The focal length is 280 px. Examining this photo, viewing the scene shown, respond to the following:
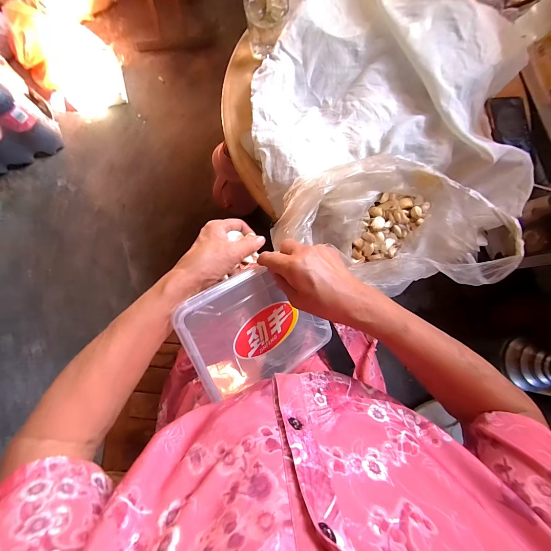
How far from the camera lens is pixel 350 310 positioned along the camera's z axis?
0.271 metres

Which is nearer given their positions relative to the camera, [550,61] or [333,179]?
[333,179]

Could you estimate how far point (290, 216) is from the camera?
0.412 m

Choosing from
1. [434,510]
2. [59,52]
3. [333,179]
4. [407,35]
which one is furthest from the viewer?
[59,52]

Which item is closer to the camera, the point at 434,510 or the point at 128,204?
the point at 434,510

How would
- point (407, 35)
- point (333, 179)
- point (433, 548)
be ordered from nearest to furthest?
point (433, 548), point (333, 179), point (407, 35)

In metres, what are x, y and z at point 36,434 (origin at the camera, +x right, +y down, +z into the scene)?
(-0.198, 0.132, 0.230)

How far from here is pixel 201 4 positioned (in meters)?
1.037

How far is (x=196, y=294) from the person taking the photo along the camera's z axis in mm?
311

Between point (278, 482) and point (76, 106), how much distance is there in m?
1.303

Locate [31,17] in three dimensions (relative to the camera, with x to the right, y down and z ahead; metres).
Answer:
(-0.747, -0.790, 0.849)

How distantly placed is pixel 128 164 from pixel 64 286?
48.6 cm

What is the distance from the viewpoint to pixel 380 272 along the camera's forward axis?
45.4cm

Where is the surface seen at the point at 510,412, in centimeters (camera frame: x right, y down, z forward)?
(22.0, 12.8, 25.9)

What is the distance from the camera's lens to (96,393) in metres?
0.248

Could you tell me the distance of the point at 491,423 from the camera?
25.4 centimetres

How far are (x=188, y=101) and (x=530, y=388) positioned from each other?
1.402 meters

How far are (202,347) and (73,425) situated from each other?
0.247 m

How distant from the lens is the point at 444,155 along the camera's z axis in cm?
46.7

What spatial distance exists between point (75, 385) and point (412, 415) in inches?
12.54

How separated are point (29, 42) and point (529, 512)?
56.92 inches

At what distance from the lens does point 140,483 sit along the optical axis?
0.675 feet

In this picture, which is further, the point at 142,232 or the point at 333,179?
the point at 142,232
